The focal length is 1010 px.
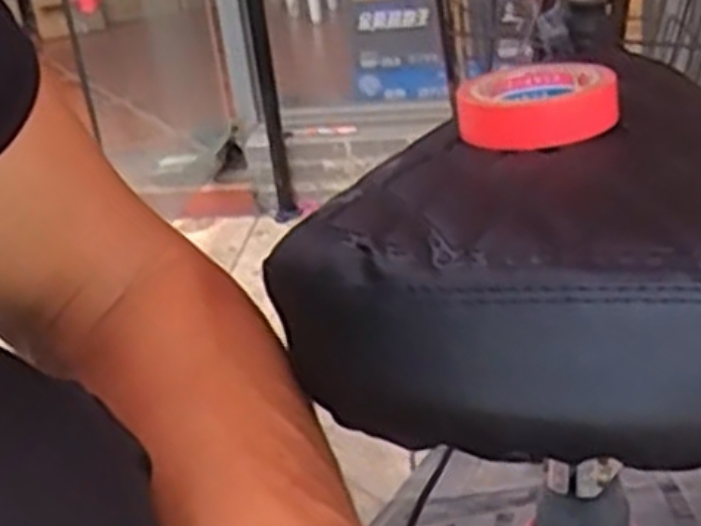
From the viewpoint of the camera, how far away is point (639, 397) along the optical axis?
0.858ft

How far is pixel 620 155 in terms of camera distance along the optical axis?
0.333 meters

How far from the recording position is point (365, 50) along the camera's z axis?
2.137 m

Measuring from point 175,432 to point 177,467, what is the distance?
1.2 centimetres

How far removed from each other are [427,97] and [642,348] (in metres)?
1.894

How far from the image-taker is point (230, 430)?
29.7cm

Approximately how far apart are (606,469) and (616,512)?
43mm

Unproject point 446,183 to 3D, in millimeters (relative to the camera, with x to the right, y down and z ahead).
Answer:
(32, -26, 330)

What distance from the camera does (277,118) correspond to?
6.914 ft

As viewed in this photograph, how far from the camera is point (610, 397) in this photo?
0.864ft

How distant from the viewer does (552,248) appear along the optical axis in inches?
10.70

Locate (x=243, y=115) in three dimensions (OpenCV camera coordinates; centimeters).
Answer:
(-22.0, -30.5, 214.9)

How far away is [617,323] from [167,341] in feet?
0.461

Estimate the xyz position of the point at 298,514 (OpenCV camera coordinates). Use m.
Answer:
(-0.014, 0.069, 0.275)

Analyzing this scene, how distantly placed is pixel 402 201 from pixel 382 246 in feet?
0.090

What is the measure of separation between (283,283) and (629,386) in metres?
0.122

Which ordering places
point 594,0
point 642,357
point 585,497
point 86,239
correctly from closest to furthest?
point 642,357 → point 86,239 → point 585,497 → point 594,0

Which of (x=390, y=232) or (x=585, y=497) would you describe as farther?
(x=585, y=497)

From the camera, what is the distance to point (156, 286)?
33.0 cm

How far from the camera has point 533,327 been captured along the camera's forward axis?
267 millimetres

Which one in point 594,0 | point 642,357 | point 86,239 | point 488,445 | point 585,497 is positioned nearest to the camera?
point 642,357

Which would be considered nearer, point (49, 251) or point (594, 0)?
point (49, 251)
